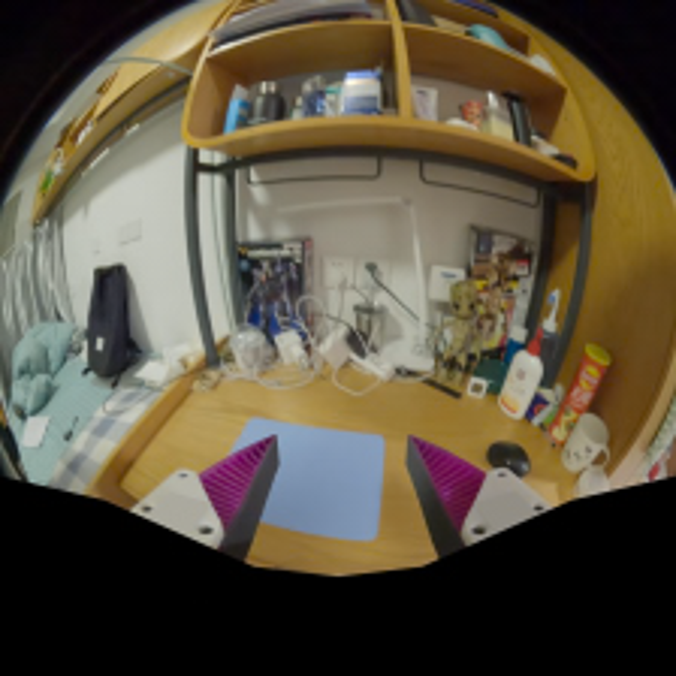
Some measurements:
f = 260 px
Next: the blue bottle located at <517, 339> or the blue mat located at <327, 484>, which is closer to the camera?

The blue mat.

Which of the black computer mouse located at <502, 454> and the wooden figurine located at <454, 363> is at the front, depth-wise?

The black computer mouse.

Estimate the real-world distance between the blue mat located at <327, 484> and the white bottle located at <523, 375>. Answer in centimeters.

42.0 cm.

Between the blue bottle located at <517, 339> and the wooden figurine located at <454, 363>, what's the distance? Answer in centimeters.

19.5 cm.

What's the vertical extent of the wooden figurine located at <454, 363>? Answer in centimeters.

22.0 cm.

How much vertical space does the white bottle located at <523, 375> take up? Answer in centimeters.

15.7 cm.

